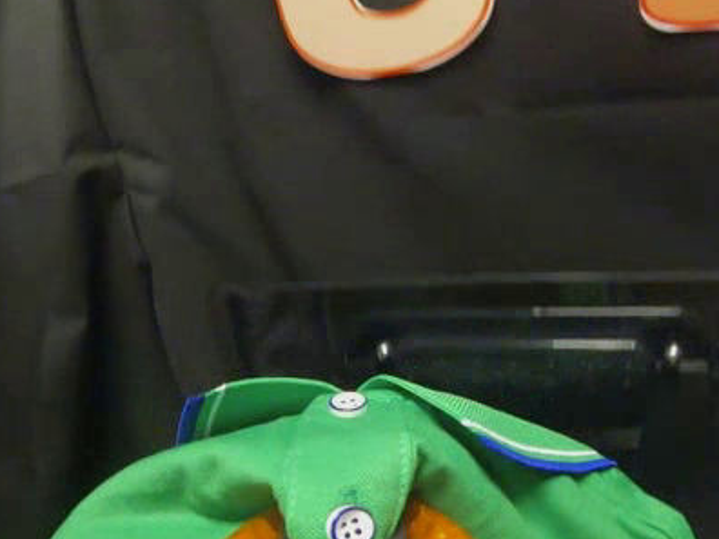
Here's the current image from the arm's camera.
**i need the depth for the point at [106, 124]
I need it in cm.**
77 centimeters.

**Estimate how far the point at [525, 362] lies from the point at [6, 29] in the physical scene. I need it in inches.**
32 inches.

